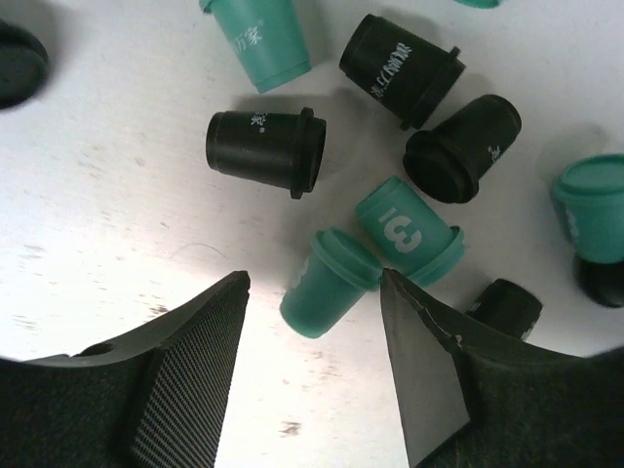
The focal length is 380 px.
How far do I need to slide sideways to line up with the teal capsule at (x=324, y=297) in metres? 0.010 right
How much distance separates the camera from the teal capsule at (x=324, y=297) in metres? Leave out the unit. 0.161
